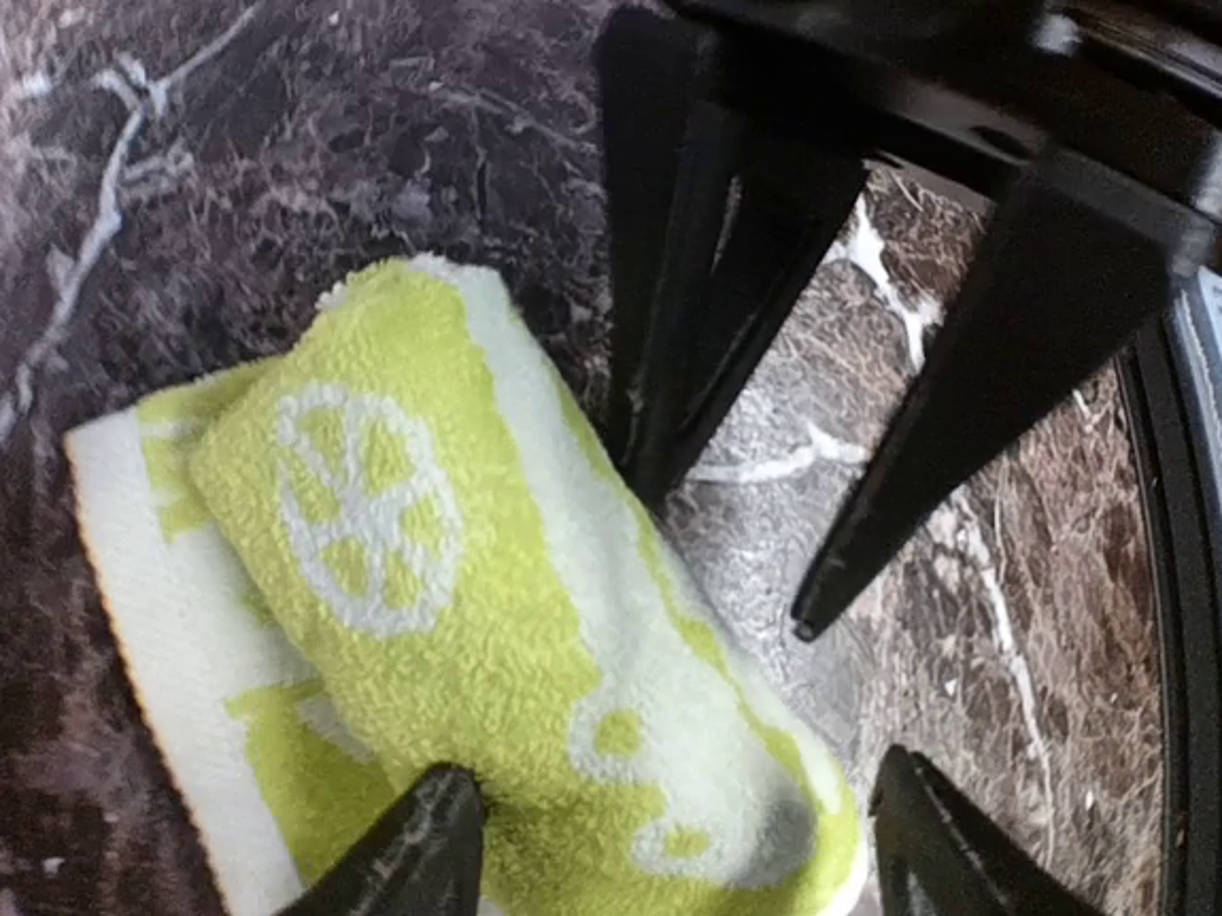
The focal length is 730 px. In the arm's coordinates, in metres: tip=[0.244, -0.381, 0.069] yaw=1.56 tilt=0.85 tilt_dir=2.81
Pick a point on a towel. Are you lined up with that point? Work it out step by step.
Towel: pixel (432, 523)
Spot straight below the gripper: (679, 797)
Gap right in the image ≈ -0.035 m
Gap up in the image ≈ 0.036 m
Image right, in the arm's axes = (cos(yaw), sin(yaw)) = (cos(1.56), sin(1.56)) = (0.011, 1.000)
Image up, in the arm's axes = (-sin(yaw), cos(yaw)) = (-1.000, 0.011)
Move = gap right * image right + gap up * image up = -0.035 * (0.011, 1.000) + 0.036 * (-1.000, 0.011) = (-0.036, -0.035) m
New position = tip + move = (0.244, -0.381) + (-0.036, -0.035) = (0.208, -0.416) m
Distance to move = sqrt((-0.036)^2 + (-0.035)^2) = 0.050 m
Lined up (within 0.02 m)? 0.050 >= 0.02, so no
